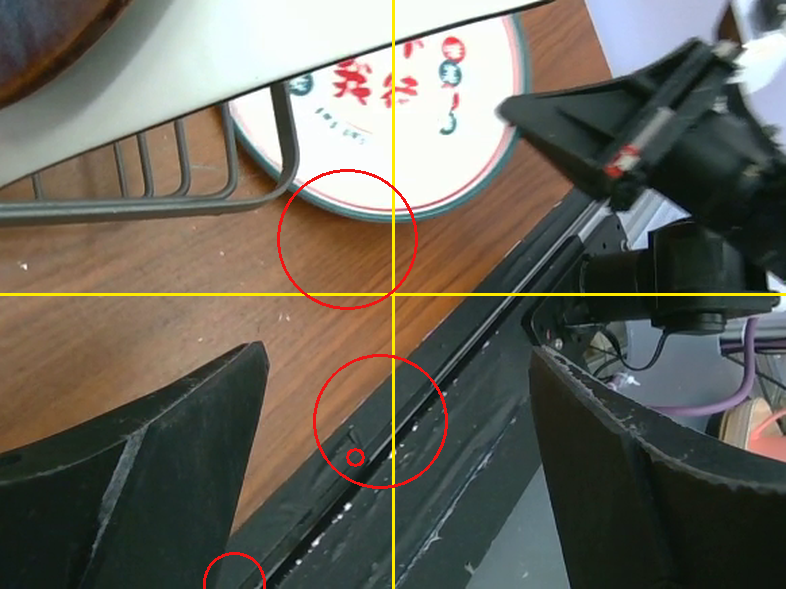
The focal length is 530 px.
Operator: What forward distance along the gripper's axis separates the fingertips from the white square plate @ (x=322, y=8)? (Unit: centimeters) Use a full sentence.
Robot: The axial distance from the jaws to the white square plate @ (x=322, y=8) is 4 cm.
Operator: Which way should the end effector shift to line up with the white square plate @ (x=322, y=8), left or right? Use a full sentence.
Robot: The white square plate @ (x=322, y=8) is positioned to the gripper's left.
